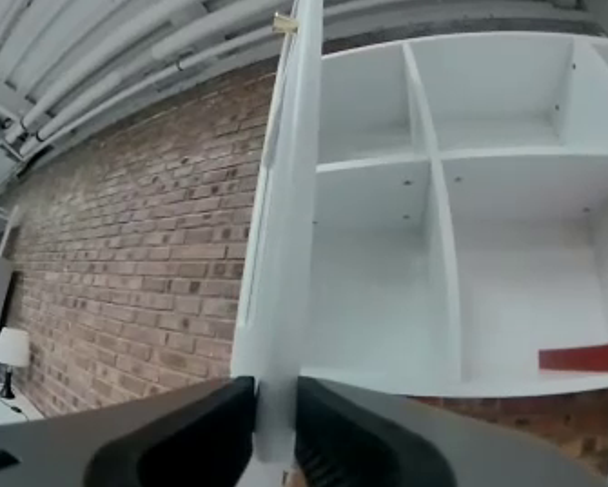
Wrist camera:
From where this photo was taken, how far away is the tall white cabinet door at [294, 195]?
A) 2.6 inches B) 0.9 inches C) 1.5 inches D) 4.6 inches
D) 4.6 inches

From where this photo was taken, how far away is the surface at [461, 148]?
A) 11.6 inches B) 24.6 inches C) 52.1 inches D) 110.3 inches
B) 24.6 inches

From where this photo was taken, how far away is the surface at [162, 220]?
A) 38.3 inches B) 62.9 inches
A) 38.3 inches

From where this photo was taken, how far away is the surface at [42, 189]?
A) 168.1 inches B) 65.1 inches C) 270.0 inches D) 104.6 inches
B) 65.1 inches

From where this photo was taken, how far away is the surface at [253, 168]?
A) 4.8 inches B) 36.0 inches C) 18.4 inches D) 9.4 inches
B) 36.0 inches

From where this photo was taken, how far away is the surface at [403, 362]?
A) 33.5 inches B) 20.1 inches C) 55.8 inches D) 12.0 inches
B) 20.1 inches

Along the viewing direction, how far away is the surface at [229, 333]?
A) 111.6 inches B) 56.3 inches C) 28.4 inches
C) 28.4 inches

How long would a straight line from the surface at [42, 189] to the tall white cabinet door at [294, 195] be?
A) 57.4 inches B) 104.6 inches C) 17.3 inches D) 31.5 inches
B) 104.6 inches

